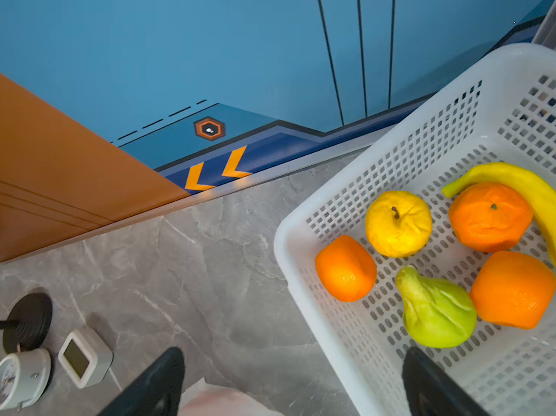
Query: how much to nudge the hand left or right for the yellow fruit at (x=399, y=221)
Result: Right: 4.8 inches.
Query: Would you need to slide right to line up with the green pear?
Result: Yes.
Query: To get the tool pointing straight at the white basket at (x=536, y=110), which way do I go and by how much?
Result: Right: 11.0 inches / up: 2.4 inches.
Query: Which side would I find the orange fruit at (x=346, y=269) on relative to my fingers, left or right?
Result: Right.
Query: tcp to the white basket along the approach axis, how far
Result: 9.4 inches.
